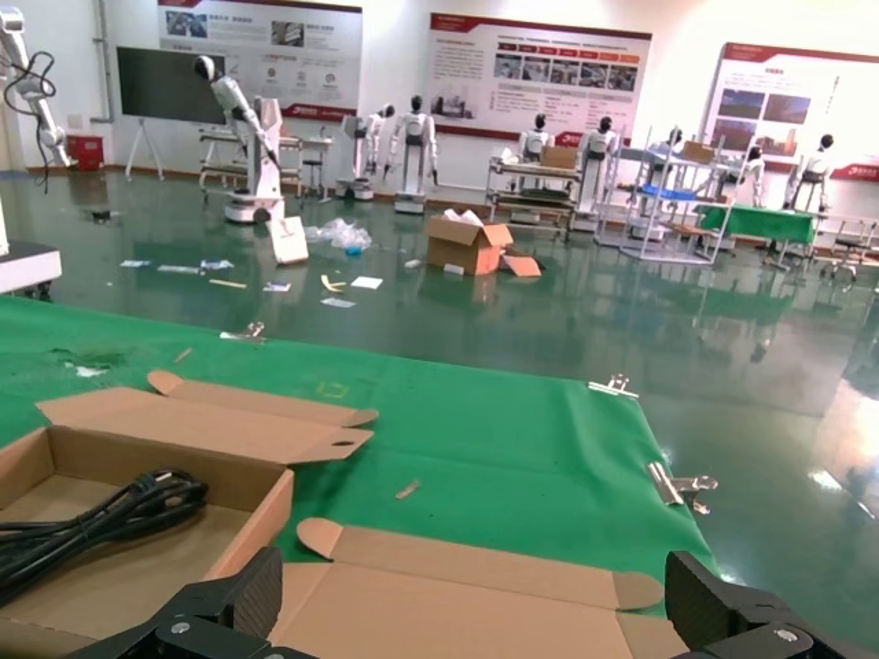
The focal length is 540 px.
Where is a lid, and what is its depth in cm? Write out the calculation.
Position in the image: (129, 412)
Opposite edges: (55, 400), (353, 452)
Size in pixels = √((353 − 55)² + (452 − 400)²) = 303 px
Actual size ≈ 32.1 cm
Depth = focal length × actual size ÷ size in pixels = 540 × 32.1 ÷ 303 = 57.2 cm
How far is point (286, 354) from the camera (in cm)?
84.6
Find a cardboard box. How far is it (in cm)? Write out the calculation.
Position in the image: (556, 157)
Opposite edges: (541, 158), (577, 158)
Size in pixels = 577 − 541 = 36 px
Actual size ≈ 42.9 cm
Depth = focal length × actual size ÷ size in pixels = 540 × 42.9 ÷ 36 = 643.5 cm
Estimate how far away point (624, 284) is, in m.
4.868
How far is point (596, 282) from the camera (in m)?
4.825
